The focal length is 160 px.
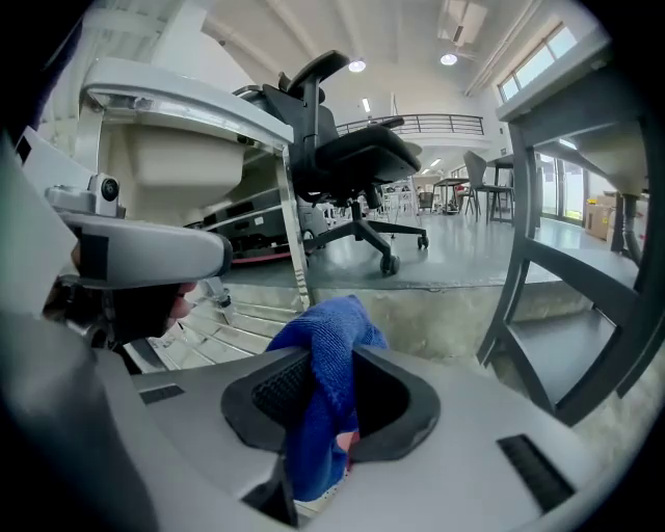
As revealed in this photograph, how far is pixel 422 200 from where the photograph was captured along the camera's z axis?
4.378 metres

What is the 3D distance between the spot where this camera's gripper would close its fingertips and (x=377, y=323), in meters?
0.425

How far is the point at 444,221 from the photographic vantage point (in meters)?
1.649

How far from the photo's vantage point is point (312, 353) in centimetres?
8.8

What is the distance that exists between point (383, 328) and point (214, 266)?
0.511 metres

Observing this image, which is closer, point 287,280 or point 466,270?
point 466,270

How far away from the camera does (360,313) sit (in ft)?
0.389

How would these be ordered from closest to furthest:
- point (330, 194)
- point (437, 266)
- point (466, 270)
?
point (466, 270), point (437, 266), point (330, 194)

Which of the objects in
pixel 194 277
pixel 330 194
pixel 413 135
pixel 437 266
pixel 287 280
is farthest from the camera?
pixel 413 135

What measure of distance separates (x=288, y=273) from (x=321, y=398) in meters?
0.601

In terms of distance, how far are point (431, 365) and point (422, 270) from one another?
492mm

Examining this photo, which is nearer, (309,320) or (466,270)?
(309,320)

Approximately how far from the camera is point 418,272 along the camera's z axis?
0.474 meters

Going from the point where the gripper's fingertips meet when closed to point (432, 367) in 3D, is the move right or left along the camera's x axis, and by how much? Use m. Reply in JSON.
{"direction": "right", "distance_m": 0.055}

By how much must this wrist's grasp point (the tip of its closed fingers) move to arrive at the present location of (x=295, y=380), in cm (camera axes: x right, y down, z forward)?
(-1.4, 0.9, -3.2)

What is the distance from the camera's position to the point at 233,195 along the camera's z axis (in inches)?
18.74

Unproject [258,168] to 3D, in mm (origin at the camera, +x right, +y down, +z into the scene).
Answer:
(-233, -307, 413)

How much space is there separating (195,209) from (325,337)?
463 millimetres

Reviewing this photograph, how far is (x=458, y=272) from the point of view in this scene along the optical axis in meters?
0.429

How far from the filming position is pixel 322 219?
109.6cm

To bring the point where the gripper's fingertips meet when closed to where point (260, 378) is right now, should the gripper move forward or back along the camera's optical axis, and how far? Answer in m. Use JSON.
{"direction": "back", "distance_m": 0.050}

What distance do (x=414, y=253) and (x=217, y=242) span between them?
28.90 inches

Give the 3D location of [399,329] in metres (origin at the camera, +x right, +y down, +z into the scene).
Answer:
(0.213, 0.201, 0.466)

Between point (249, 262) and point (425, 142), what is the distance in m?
6.102

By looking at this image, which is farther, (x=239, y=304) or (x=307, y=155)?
(x=239, y=304)

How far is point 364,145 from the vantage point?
1.222ft

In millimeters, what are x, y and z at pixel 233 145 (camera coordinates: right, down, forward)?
(-226, -275, 265)
